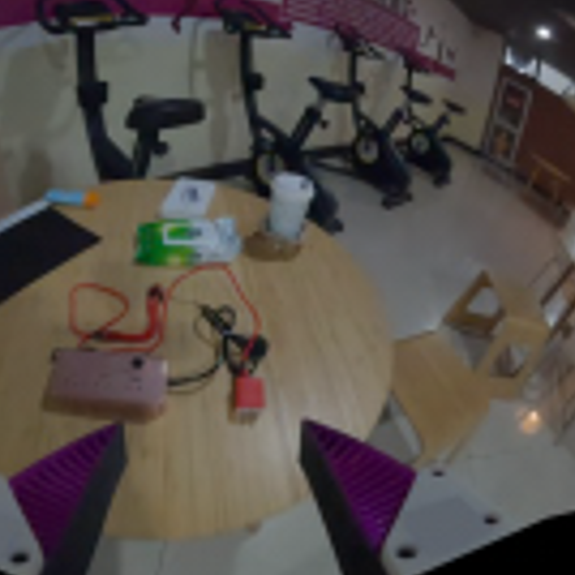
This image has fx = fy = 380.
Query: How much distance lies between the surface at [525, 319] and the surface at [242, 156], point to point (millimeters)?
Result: 2408 mm.
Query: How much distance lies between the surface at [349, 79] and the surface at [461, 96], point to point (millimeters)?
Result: 4449 mm.
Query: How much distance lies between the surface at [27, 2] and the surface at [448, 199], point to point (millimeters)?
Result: 4174 mm.
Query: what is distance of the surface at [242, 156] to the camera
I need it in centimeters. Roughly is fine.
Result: 294 cm.
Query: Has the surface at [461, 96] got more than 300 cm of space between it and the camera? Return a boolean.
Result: True
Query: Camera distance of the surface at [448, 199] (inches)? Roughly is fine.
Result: 153 in.
